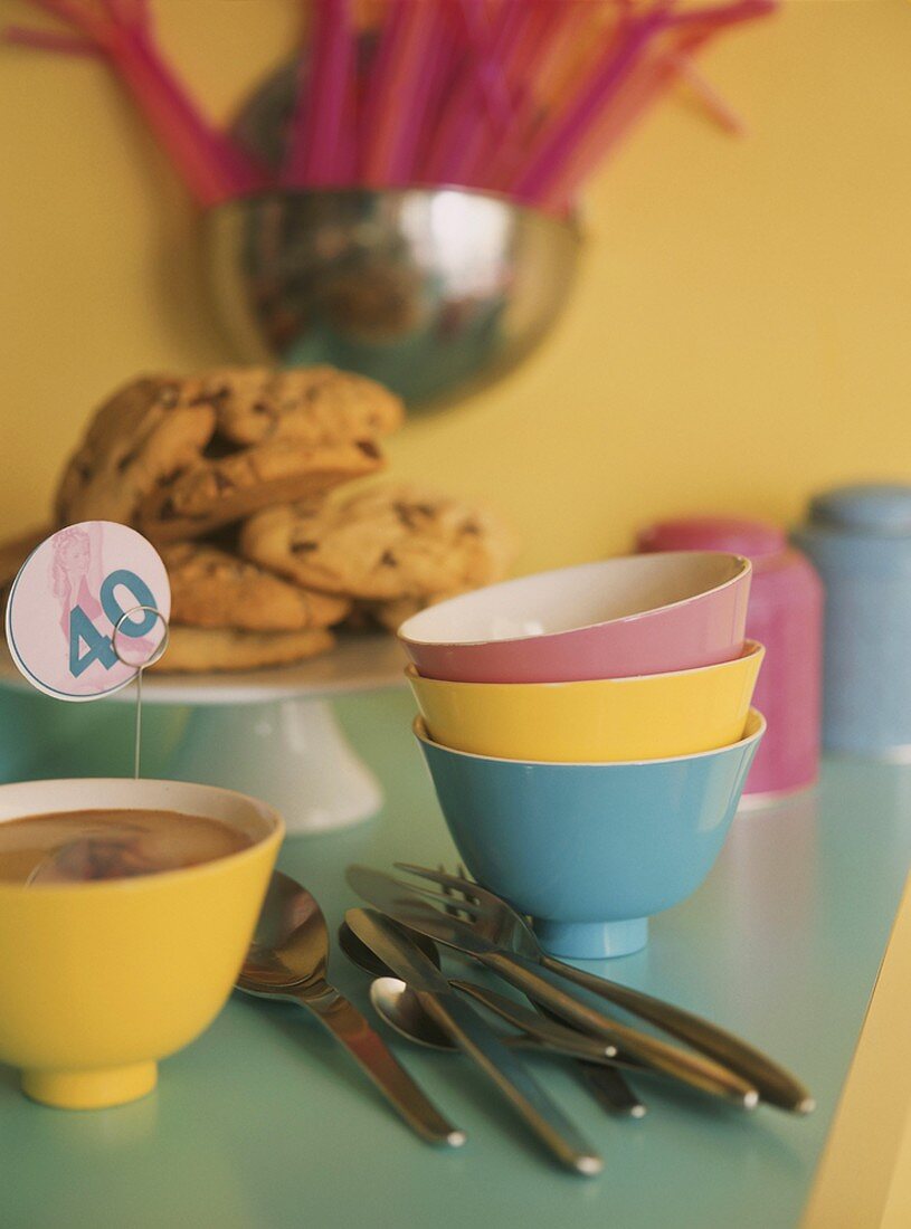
The silver metal bowl near [390, 284] length (mm)?
=> The length of the silver metal bowl near [390, 284] is about 197 mm.
Actual length of the yellow bowl near [592, 714], please. Give it in mm.
=> The object referred to as the yellow bowl near [592, 714] is roughly 113 mm long.
I want to know how far the yellow bowl near [592, 714] is from the silver fork near [614, 992]. Give it in mm.
=> The distance separating the yellow bowl near [592, 714] and the silver fork near [614, 992] is roughly 96 mm.
When you look at this picture and think about how far things are from the camera, which would you say is nearer, the silver metal bowl near [390, 284] or the yellow bowl near [592, 714]?
=> Of the silver metal bowl near [390, 284] and the yellow bowl near [592, 714], the camera is closer to the yellow bowl.
